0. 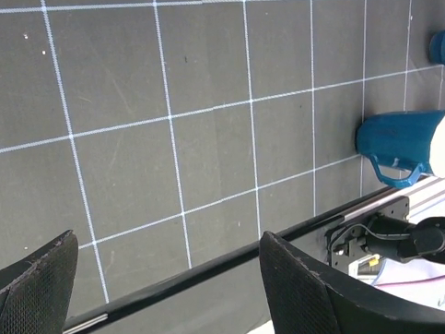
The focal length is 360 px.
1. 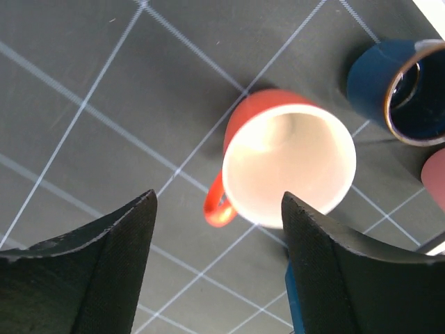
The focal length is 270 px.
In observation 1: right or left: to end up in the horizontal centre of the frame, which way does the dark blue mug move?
left
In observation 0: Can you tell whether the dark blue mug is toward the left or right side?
right
